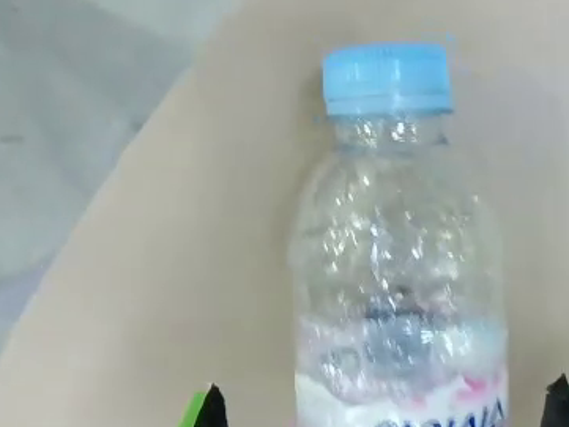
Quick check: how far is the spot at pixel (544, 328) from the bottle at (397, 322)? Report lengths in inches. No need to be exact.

Roughly 3 in.

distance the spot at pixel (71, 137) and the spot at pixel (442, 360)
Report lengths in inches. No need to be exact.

I'd say 45 in.

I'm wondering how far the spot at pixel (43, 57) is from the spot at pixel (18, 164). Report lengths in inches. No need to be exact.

Around 10 in.

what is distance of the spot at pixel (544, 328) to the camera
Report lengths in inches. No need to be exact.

Roughly 6 in.

